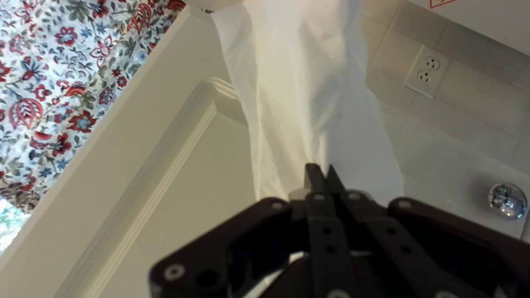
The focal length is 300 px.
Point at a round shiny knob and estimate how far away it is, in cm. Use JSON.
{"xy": [508, 200], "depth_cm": 25.6}
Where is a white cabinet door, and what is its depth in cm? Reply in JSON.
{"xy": [198, 198], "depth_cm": 26.3}
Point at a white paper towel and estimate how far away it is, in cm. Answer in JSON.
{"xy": [295, 95], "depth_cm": 16.7}
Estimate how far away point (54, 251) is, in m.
0.245
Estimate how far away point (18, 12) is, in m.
0.549
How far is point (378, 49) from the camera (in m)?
0.669
